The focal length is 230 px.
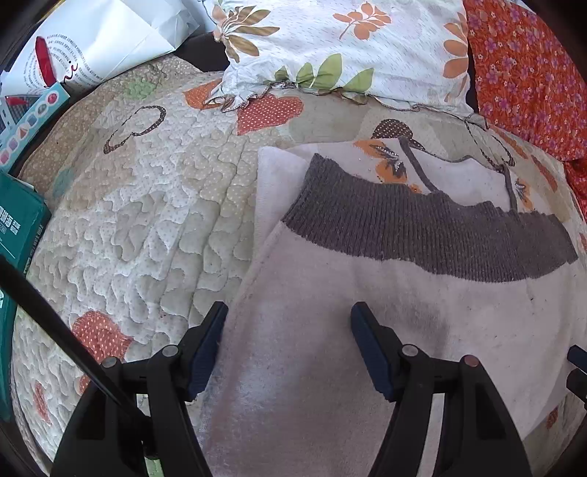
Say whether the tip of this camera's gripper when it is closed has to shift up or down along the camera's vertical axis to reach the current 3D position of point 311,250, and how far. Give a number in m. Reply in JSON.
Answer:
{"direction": "up", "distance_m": 0.032}

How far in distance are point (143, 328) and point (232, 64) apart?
35.5 cm

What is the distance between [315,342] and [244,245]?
0.086 metres

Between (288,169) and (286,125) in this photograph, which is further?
(286,125)

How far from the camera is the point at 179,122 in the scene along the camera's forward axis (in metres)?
0.236

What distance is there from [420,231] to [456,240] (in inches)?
1.20

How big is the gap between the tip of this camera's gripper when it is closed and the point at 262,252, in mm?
35

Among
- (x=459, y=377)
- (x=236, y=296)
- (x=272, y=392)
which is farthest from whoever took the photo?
(x=236, y=296)

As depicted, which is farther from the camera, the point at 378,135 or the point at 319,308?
the point at 378,135

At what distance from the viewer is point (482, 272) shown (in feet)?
0.391

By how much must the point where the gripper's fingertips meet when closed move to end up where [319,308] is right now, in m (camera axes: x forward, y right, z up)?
(-0.013, 0.016, 0.002)

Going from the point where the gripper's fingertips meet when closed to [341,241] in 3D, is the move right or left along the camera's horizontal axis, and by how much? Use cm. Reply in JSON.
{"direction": "right", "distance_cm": 3.2}

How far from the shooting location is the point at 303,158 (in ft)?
0.600

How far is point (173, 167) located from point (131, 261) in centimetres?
10.3

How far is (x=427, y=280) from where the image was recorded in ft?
0.401

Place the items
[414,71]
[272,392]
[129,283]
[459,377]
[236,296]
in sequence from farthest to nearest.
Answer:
[414,71] → [129,283] → [236,296] → [272,392] → [459,377]

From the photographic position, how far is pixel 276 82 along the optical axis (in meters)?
0.256

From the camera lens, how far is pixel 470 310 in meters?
0.107

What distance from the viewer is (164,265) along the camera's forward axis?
14.7 centimetres

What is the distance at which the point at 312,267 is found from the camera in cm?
13.0

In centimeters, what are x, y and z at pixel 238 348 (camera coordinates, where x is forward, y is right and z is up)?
(10.3, -2.6, -5.1)

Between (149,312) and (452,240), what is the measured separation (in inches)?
8.66

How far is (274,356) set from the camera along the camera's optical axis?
0.344 feet

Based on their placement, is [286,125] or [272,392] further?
[286,125]

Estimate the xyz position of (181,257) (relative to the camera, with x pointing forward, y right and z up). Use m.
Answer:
(0.152, -0.080, -0.007)

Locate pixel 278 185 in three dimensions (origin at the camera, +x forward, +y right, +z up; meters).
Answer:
(0.163, -0.009, 0.045)

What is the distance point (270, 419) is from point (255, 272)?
0.268 feet
